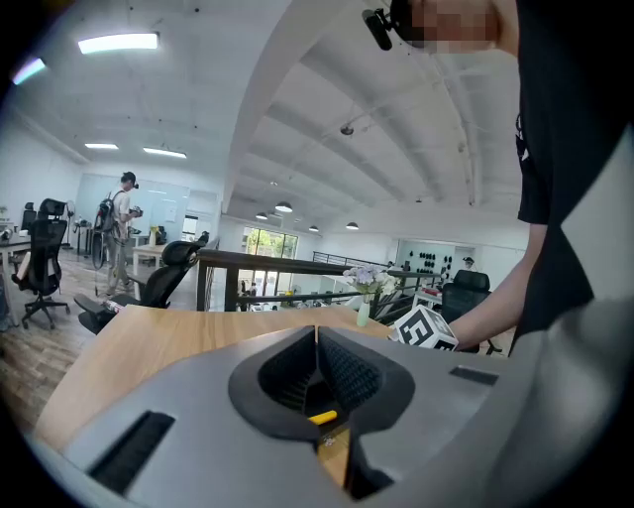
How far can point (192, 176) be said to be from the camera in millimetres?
3422

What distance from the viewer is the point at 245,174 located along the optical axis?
448.2cm

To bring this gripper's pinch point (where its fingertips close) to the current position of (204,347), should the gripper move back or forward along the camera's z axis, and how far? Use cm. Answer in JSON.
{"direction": "forward", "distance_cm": 23.8}

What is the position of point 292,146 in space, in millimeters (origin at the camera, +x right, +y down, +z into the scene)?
(-646, -2828, 3414)

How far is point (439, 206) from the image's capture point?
14.880ft

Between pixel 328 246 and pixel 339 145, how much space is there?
13.689 feet

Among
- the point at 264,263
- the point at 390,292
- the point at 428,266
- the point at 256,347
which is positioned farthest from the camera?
the point at 428,266

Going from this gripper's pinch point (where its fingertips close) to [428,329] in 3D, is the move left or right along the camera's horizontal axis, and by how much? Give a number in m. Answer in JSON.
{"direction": "right", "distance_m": 0.149}

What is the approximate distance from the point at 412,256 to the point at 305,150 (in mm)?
5840

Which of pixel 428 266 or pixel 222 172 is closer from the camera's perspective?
pixel 222 172

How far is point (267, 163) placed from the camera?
158.75 inches

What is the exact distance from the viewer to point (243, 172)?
4432 millimetres

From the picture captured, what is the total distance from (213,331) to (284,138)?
4161 millimetres

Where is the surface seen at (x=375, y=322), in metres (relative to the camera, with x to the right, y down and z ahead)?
(0.332, 0.391, 0.772)

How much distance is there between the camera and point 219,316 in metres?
0.549

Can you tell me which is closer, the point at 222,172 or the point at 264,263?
the point at 264,263

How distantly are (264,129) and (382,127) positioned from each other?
2.643 metres

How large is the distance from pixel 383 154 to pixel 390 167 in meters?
0.604

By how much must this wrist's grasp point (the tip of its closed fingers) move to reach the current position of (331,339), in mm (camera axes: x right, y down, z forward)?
(1, 2, -21)

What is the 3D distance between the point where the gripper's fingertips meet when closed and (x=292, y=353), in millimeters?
40

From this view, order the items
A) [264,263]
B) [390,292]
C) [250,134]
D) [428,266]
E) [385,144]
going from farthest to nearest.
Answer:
1. [428,266]
2. [385,144]
3. [250,134]
4. [264,263]
5. [390,292]

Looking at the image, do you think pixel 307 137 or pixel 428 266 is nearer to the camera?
pixel 307 137

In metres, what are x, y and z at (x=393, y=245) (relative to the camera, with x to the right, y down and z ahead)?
(3.284, -0.358, 6.017)

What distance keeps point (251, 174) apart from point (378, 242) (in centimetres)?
567.3

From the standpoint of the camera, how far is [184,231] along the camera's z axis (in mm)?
3791

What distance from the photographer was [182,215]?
3.454 meters

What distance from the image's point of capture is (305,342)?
0.092 meters
